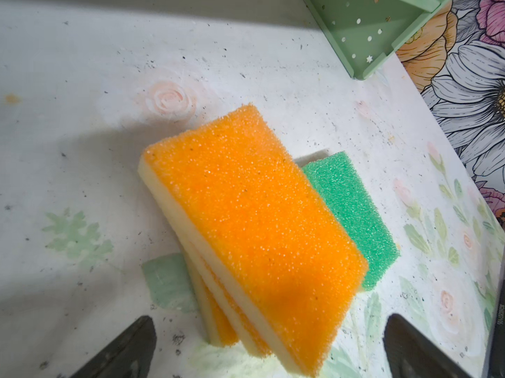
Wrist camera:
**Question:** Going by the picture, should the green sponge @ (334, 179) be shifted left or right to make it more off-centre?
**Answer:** Right

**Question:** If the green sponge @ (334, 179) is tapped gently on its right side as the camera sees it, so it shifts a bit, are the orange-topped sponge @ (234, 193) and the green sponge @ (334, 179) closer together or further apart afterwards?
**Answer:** Closer together

